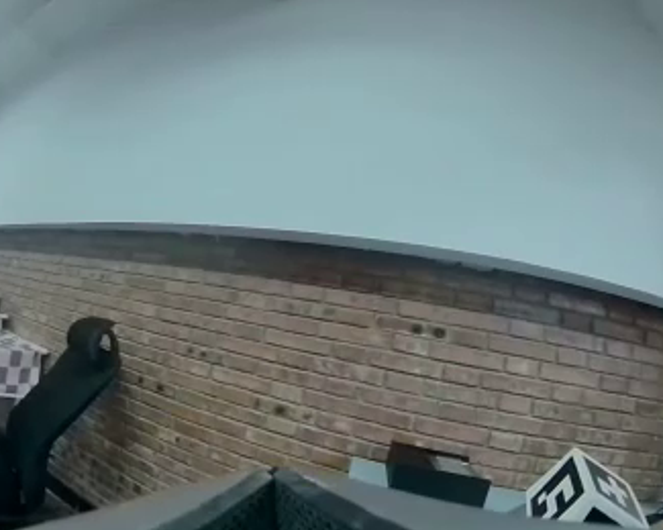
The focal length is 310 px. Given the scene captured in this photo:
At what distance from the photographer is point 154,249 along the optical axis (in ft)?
3.989

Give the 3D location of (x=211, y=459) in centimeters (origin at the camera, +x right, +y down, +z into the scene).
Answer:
(-42.0, 70.6, 91.8)

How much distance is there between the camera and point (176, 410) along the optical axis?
3.246 feet

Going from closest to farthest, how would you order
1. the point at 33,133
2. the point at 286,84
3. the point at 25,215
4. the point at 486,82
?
the point at 486,82 → the point at 286,84 → the point at 25,215 → the point at 33,133

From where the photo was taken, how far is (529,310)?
0.951 metres

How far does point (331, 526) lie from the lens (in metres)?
0.065

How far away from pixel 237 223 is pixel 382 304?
555mm

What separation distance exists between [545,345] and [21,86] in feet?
13.501

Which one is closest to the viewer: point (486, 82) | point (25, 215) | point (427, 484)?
point (427, 484)

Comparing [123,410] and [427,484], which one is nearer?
[427,484]

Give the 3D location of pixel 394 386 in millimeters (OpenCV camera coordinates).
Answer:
(209, 375, 934)

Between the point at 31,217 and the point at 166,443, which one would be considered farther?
the point at 31,217

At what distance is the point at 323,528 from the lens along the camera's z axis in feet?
0.220

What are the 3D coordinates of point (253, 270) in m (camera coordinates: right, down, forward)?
(-0.282, 0.015, 1.116)

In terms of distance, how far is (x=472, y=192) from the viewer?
3.108 feet

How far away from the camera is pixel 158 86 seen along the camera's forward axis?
4.367ft

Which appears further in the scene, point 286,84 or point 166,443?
point 286,84

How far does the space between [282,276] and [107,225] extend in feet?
2.794

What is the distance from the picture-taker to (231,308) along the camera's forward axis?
1.083 meters

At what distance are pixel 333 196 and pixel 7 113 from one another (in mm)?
3189

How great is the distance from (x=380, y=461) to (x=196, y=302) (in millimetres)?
876

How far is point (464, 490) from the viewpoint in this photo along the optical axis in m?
0.635

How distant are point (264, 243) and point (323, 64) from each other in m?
0.767
